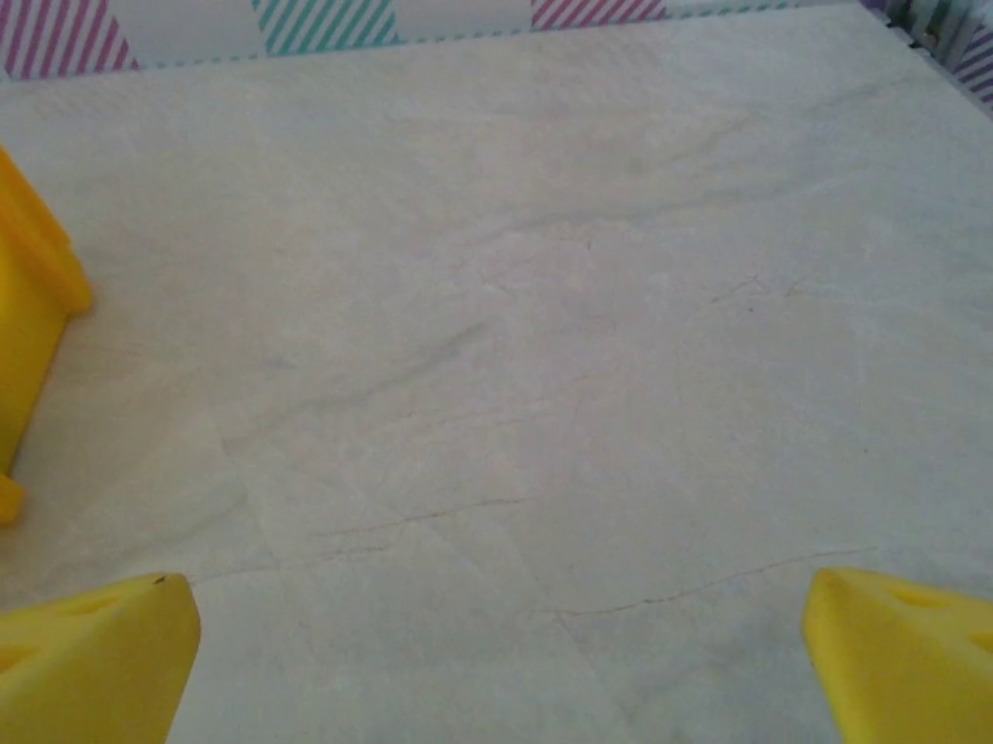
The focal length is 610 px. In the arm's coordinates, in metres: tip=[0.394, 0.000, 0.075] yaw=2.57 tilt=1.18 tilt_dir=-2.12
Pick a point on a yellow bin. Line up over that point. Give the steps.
Yellow bin: at (42, 282)
Spot straight below the gripper: (513, 703)
Error right in the picture ≈ -0.163 m
Error up in the picture ≈ 0.130 m
Picture right, in the arm's axes = (cos(yaw), sin(yaw)) = (cos(2.57), sin(2.57)) = (-0.841, 0.541)
Picture up, in the arm's axes = (-sin(yaw), cos(yaw)) = (-0.541, -0.841)
Move = error right · picture right + error up · picture up = -0.163 · (-0.841, 0.541) + 0.130 · (-0.541, -0.841) = (0.067, -0.198) m
Goal = tip + move = (0.394, 0.000) + (0.067, -0.198) = (0.461, -0.198) m
Length of the move = √(0.067² + (-0.198)²) = 0.209 m
Already lined up (within 0.02 m)? 0.209 ≥ 0.02, so no
